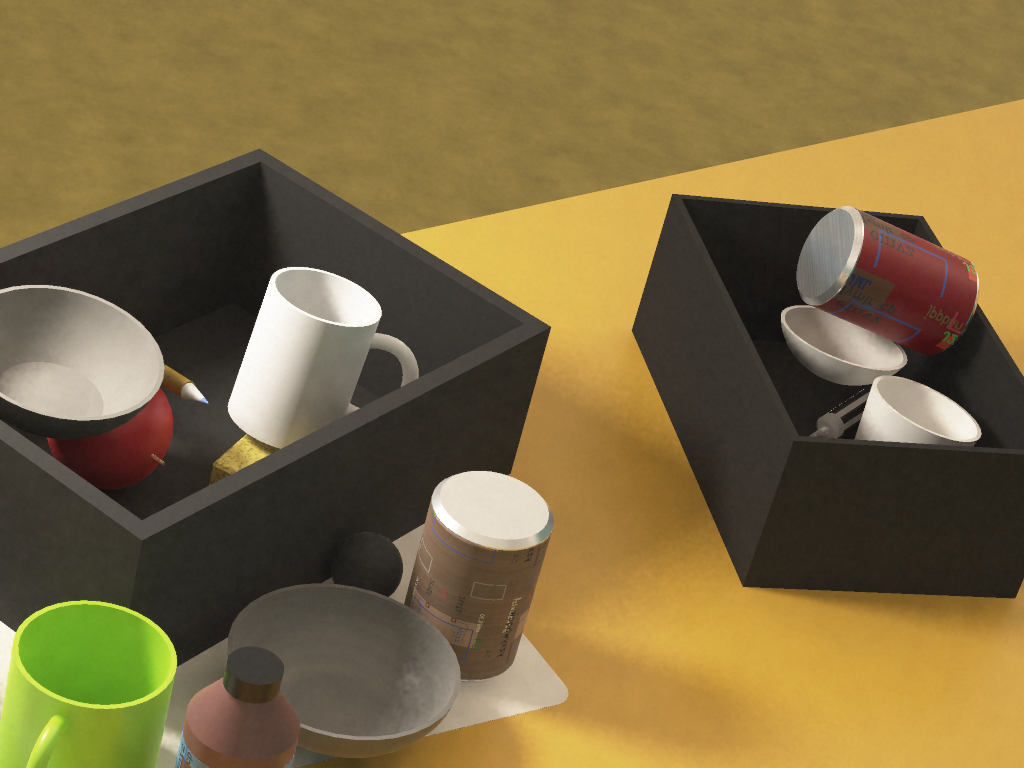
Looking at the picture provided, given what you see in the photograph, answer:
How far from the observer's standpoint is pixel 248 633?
154.2cm

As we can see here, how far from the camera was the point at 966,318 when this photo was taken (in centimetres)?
184.2

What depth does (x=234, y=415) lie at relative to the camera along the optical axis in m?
1.666

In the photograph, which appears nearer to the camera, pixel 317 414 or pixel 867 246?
pixel 317 414

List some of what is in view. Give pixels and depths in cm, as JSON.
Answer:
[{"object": "mug", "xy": [308, 355], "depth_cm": 162.7}, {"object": "bowl", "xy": [353, 666], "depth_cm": 157.3}]

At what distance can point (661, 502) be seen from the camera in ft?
5.894

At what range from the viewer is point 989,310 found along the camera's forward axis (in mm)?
2123

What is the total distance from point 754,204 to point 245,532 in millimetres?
558

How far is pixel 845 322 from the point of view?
1.892 m

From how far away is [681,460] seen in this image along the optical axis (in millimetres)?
1844

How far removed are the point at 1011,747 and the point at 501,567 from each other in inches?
14.28

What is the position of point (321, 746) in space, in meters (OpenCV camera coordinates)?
(-0.106, 0.202, 1.473)

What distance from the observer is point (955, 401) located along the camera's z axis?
1888 millimetres

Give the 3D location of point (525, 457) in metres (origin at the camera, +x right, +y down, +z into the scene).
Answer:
(0.009, 0.050, 1.804)

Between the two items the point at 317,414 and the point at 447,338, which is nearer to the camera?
the point at 317,414

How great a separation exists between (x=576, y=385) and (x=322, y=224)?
228 mm

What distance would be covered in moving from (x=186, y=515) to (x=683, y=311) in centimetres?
52.0

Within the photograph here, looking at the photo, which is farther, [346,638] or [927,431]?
[927,431]
